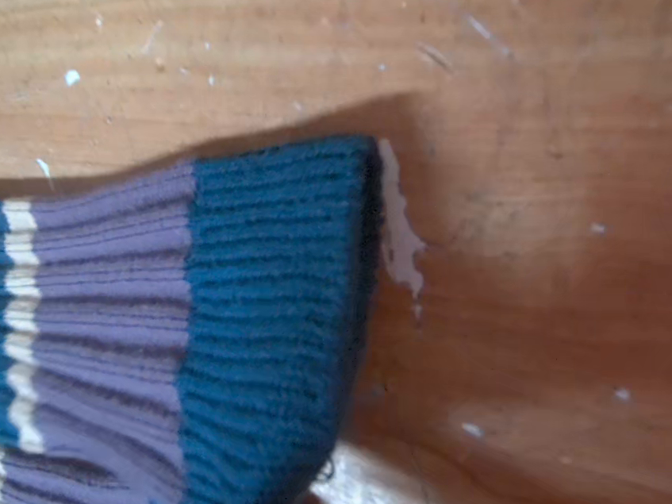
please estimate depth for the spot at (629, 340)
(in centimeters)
9.5 centimeters

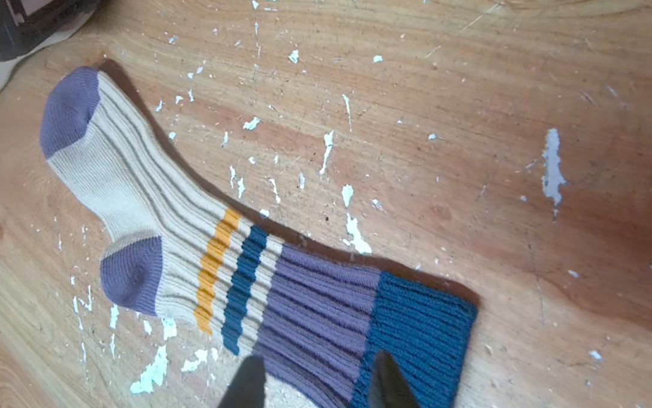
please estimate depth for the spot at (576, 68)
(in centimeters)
16.0 centimeters

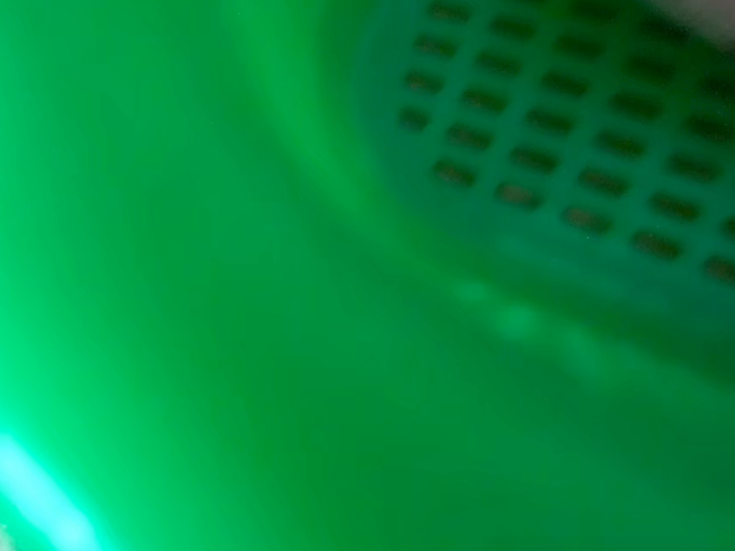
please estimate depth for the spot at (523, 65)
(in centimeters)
12.1 centimeters

